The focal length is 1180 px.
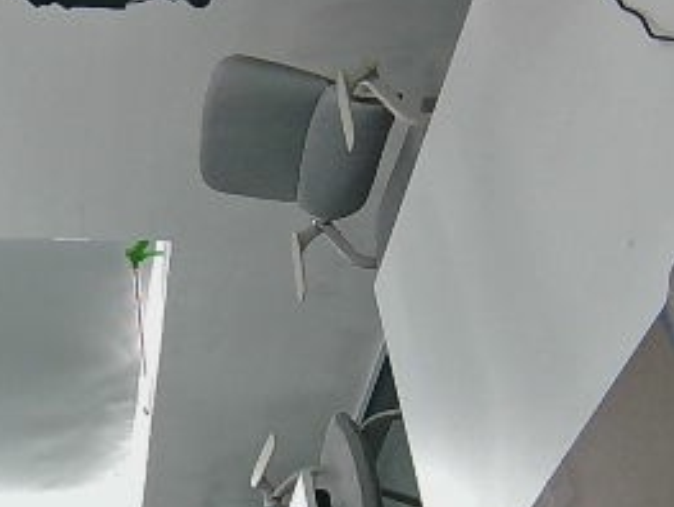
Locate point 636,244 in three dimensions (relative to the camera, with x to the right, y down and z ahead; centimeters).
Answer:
(26.0, -0.6, 110.4)

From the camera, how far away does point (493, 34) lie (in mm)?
1437

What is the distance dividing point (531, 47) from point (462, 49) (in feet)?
0.664

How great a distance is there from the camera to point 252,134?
9.122ft

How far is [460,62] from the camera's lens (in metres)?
1.536

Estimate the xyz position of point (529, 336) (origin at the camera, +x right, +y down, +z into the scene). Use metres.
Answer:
(0.203, 0.091, 1.320)

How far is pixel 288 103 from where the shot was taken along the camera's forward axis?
8.967 feet

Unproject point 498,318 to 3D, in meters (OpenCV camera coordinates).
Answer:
(0.181, 0.076, 1.399)

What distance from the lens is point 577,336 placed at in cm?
120.7

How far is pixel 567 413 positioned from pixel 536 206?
22.7 cm

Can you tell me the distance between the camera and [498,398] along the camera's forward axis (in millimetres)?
1392

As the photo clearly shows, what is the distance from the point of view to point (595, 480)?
0.936 metres

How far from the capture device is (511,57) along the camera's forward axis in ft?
4.549

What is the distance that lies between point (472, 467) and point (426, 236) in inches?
13.16

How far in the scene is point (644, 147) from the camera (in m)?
1.095
